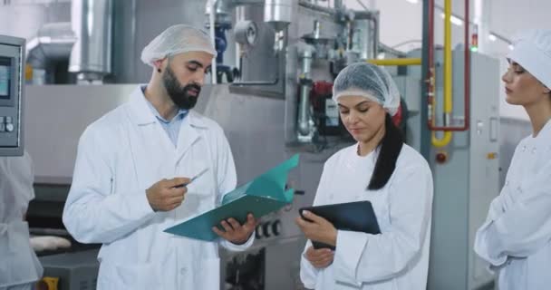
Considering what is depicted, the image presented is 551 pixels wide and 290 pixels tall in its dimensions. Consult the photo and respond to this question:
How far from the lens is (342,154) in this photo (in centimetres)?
196

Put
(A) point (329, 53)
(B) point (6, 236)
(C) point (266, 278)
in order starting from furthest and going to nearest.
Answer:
(A) point (329, 53) → (C) point (266, 278) → (B) point (6, 236)

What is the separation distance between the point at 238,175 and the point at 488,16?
511cm

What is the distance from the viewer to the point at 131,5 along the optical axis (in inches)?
130

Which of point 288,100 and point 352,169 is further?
point 288,100

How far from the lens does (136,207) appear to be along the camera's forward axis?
173 centimetres

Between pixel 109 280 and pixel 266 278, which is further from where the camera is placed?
pixel 266 278

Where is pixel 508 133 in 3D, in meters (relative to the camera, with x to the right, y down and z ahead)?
(2.14, -0.10, 6.53)

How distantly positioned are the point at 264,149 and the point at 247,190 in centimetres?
128

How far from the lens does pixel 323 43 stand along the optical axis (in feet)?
11.6

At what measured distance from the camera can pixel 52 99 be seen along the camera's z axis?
2783 millimetres

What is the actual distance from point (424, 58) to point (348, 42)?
0.42 meters

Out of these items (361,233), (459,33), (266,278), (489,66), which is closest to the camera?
(361,233)

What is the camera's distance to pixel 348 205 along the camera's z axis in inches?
66.9

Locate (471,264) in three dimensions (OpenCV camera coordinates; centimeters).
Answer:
(115, 70, 416)

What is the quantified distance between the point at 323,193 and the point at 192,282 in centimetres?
43

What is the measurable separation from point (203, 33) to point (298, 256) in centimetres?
144

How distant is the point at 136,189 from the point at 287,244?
4.30 feet

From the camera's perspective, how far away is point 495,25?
7426mm

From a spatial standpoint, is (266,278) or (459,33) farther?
(459,33)

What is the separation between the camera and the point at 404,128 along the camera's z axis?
4.24 metres

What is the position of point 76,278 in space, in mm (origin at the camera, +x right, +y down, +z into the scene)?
(-661, 445, 2365)

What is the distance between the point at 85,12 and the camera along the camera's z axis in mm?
3186
